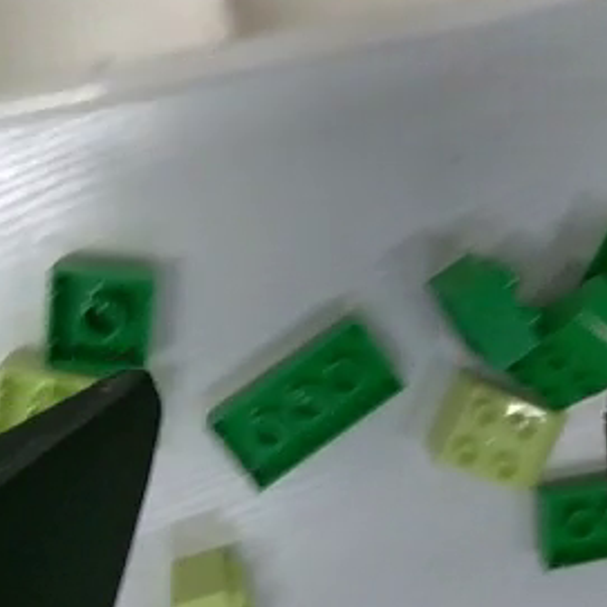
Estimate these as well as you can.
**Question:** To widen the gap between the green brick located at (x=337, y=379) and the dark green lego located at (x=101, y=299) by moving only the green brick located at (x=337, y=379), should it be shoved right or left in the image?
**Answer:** right

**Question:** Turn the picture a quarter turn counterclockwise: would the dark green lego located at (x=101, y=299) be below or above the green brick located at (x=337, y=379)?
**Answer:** below

